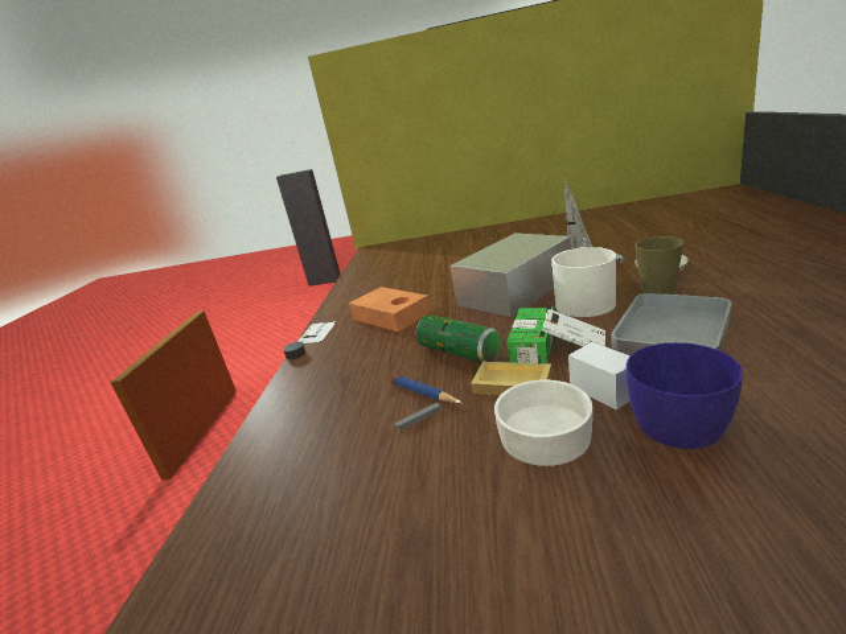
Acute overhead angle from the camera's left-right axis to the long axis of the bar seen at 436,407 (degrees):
30
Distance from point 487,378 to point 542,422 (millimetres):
121
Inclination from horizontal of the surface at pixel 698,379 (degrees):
80
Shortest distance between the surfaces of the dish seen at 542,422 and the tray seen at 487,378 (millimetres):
20
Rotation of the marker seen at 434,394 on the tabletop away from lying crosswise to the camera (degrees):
43
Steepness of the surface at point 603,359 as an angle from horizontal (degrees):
1
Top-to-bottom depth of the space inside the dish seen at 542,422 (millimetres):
32
